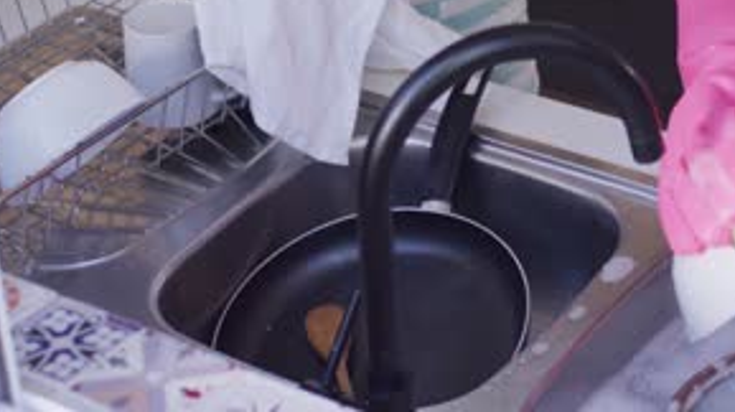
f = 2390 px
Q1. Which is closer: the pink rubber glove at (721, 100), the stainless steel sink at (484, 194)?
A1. Going with the pink rubber glove.

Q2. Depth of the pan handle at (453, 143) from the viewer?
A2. It's about 219.0 cm away.

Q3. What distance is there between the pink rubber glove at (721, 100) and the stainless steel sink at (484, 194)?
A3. 39.3 cm or so.

